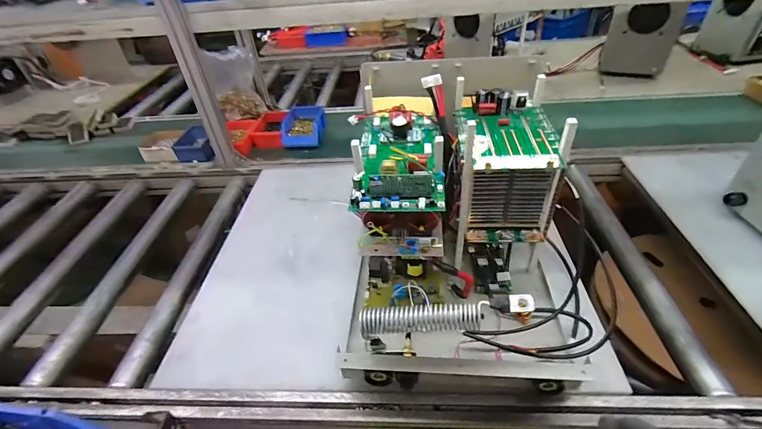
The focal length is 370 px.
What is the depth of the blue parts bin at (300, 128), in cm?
111.8
